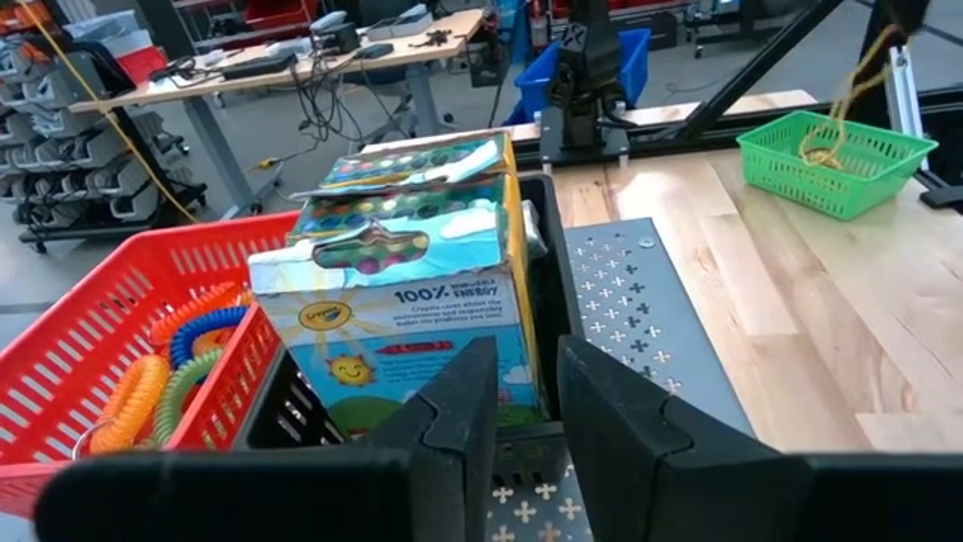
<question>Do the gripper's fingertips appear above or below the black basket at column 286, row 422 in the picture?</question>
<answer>In the picture, the gripper's fingertips are above the black basket at column 286, row 422.</answer>
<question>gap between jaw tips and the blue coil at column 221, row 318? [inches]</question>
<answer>About 7.6 in straight-line.</answer>
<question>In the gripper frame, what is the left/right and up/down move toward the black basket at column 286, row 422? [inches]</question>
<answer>Go 3.1 in left and 2.0 in down.</answer>
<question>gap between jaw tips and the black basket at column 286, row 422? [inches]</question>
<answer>About 4.1 in straight-line.</answer>
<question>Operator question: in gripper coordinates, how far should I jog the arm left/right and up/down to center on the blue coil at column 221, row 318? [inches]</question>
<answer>It's 5.6 in left and 1.9 in down.</answer>
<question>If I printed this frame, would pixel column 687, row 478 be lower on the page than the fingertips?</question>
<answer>Yes.</answer>
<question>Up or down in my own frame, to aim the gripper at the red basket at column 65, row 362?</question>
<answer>Go down.</answer>
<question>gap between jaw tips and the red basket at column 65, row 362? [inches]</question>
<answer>About 9.2 in straight-line.</answer>
